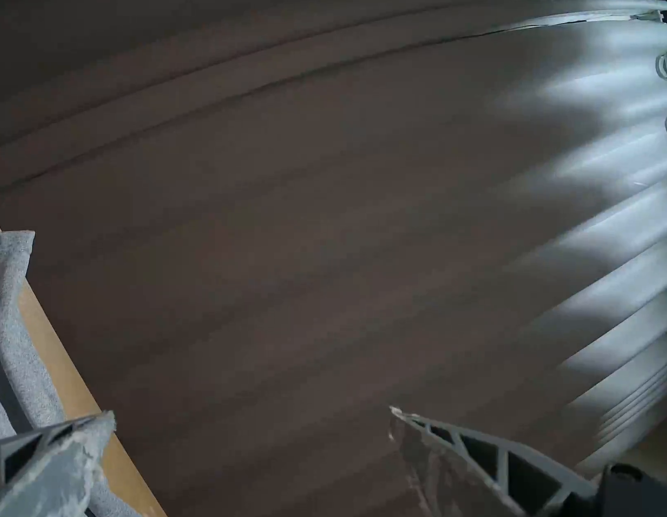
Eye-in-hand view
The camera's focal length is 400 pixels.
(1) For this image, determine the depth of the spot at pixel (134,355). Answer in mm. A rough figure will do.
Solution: 844 mm
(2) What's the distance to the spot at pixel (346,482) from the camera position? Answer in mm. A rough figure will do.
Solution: 1115 mm
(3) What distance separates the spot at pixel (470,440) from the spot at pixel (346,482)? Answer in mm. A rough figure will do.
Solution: 1199 mm
